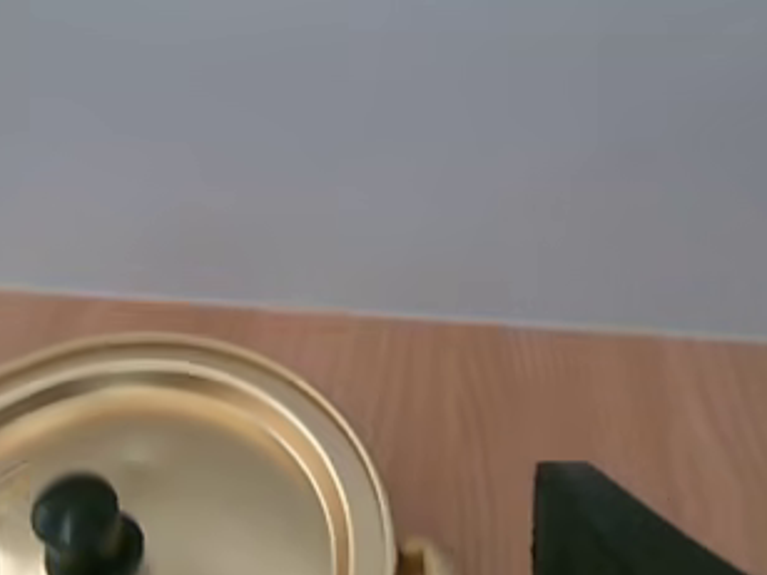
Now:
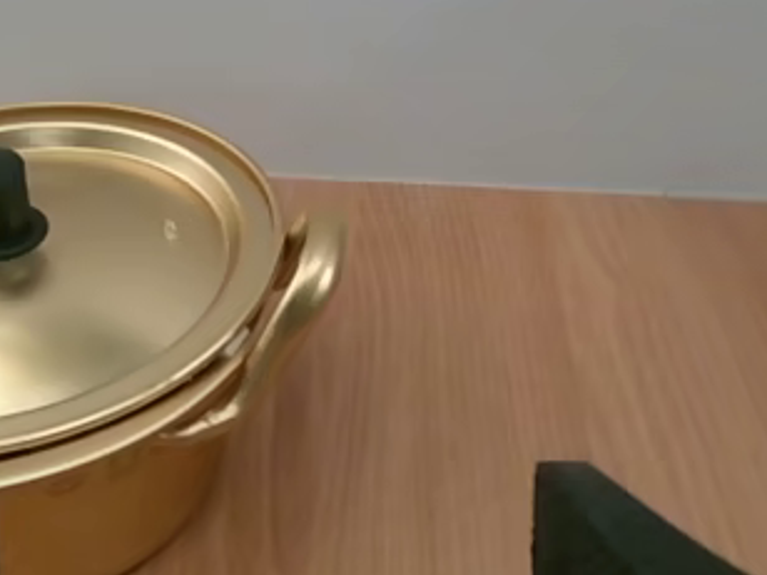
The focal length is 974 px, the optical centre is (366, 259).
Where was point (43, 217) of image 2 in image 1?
[136, 528]
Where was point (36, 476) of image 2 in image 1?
out of view
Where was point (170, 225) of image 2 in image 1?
[273, 527]
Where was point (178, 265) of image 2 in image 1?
out of view
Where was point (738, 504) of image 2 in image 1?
out of view
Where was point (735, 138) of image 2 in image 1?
out of view
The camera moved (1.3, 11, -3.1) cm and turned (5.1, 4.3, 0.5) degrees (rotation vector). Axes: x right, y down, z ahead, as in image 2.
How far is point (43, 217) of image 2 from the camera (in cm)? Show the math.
Same point in image 1: (136, 528)
Lens distortion: small
Without the rotation = (136, 528) rotated by (-5.1, -4.3, -0.5) degrees = (52, 633)
Disparity in y = 633 - 217 = 416 px
Pixels from centre = 633 - 259 = 374 px
Depth = (focal length * move down - pixels from centre * move ahead) / disparity = (974 * 11 - 374 * (-3.1)) / 416 = (10714 - (-1159.4)) / 416 = 11873.4 / 416 = 28.5 cm
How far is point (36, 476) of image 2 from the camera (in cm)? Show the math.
Same point in image 1: out of view, so can't triangulate
Estimated depth ≈ 21.5 cm
